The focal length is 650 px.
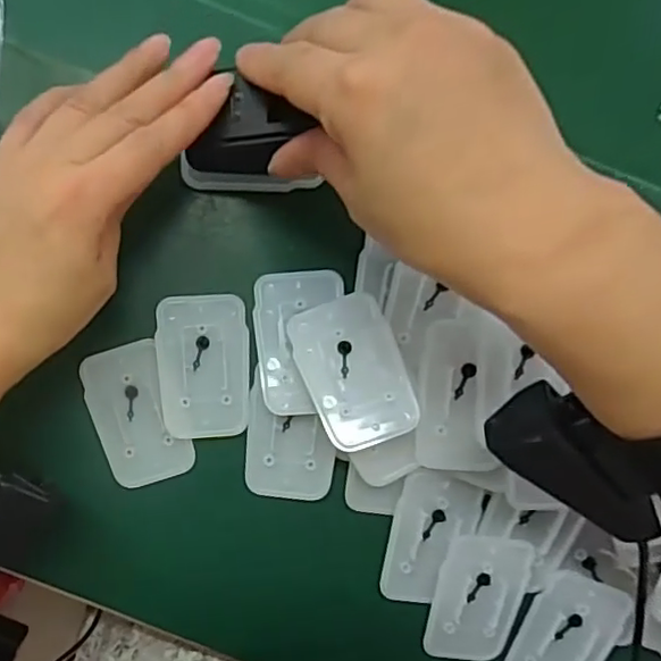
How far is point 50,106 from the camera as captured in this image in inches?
10.62

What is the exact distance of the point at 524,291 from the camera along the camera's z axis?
22.5 centimetres

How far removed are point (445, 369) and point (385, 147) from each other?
0.129 meters

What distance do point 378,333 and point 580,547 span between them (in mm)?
155

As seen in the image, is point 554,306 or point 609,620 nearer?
point 554,306

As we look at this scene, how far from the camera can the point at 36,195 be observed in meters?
0.235

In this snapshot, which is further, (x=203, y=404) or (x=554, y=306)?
(x=203, y=404)

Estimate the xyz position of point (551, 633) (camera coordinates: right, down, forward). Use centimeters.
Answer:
(10.7, 15.5, 34.5)

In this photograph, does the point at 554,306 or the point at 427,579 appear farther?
the point at 427,579

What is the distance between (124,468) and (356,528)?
0.121 metres

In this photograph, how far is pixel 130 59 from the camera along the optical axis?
286mm

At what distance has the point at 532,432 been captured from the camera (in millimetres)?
265

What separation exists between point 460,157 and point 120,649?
0.384 metres

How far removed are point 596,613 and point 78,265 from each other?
0.302m

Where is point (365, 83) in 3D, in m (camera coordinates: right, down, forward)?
(0.007, -0.074, 0.222)

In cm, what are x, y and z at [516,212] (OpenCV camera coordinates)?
(5.1, -3.3, 22.1)

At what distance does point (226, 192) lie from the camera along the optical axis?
0.329 m

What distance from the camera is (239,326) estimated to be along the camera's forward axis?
0.324 m

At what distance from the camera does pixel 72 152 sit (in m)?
0.251

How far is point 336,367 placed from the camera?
31.6 centimetres

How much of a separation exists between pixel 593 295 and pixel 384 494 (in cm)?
15.2
